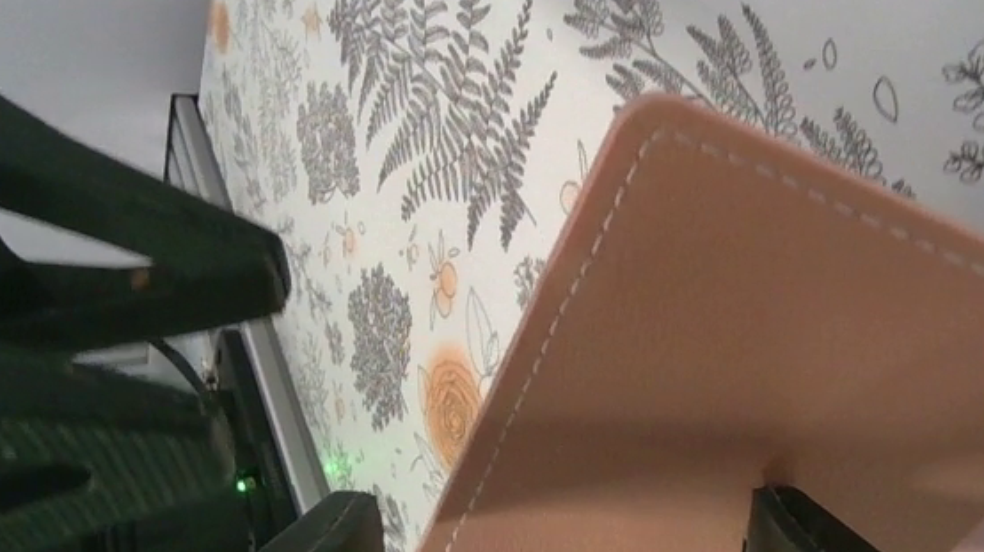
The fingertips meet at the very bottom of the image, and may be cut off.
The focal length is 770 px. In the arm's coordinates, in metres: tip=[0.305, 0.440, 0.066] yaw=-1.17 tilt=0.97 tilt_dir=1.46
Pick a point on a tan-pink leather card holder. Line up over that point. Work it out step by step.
Tan-pink leather card holder: at (784, 334)
Going straight down, the gripper lands at: (578, 526)
Gap right in the image ≈ 0.023 m
Gap up in the image ≈ 0.025 m
Image right, in the arm's axes = (cos(yaw), sin(yaw)) = (cos(-1.17), sin(-1.17)) = (0.390, -0.921)
Image up, in the arm's axes = (-sin(yaw), cos(yaw)) = (0.921, 0.390)
Move = gap right × image right + gap up × image up = 0.023 × (0.390, -0.921) + 0.025 × (0.921, 0.390) = (0.032, -0.011) m
Target = tip + move = (0.305, 0.440) + (0.032, -0.011) = (0.337, 0.429) m
Distance to move = √(0.032² + (-0.011)²) = 0.034 m
Already lined up (within 0.02 m)? 0.034 ≥ 0.02, so no
